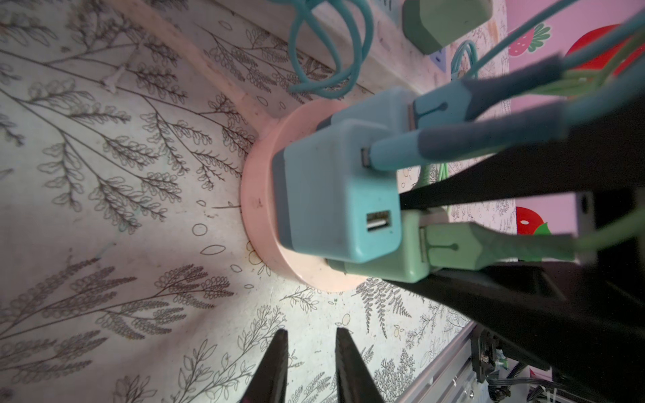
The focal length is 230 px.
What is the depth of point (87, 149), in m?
0.084
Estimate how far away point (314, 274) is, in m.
0.111
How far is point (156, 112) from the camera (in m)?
0.098
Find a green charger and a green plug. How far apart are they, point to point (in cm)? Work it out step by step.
Green charger: pixel (437, 21), depth: about 15.8 cm
Green plug: pixel (462, 245), depth: about 7.6 cm
Gap across the image: about 14.0 cm
Depth gap = 15.8 - 7.6 = 8.2 cm
Total distance = sqrt(gap across the image^2 + depth gap^2) = sqrt(14.0^2 + 8.2^2) = 16.2 cm
